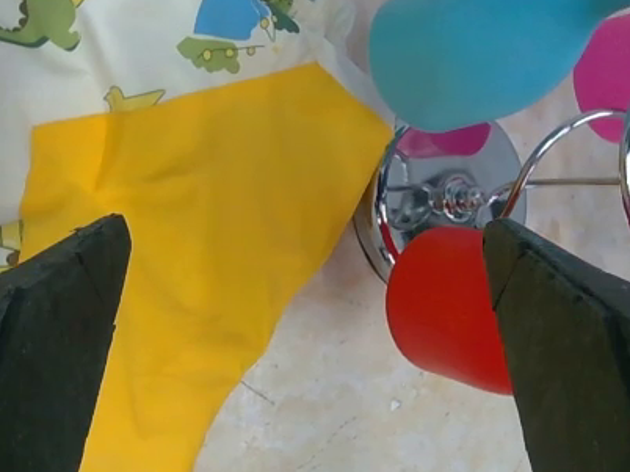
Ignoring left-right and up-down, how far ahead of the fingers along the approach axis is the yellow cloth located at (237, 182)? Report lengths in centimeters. 11.6
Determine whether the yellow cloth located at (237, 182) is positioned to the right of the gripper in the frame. No
